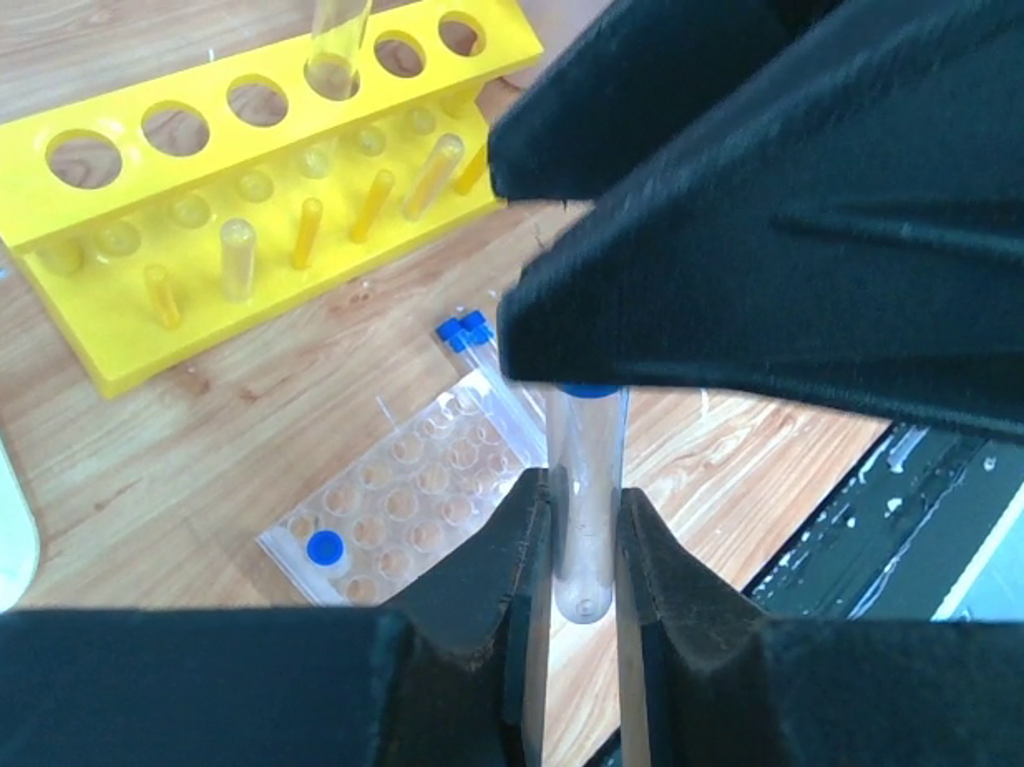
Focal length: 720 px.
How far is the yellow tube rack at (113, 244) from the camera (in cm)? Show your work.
Physical size ≈ 11.1 cm
Opposite edges: (229, 58), (301, 302)
Size in pixels = √((301 − 229)² + (302 − 58)²) = 254 px
Depth = focal length × physical size ÷ size in pixels = 720 × 11.1 ÷ 254 = 31.5 cm
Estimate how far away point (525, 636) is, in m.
0.078
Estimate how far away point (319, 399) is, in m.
0.353
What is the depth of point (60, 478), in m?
0.302
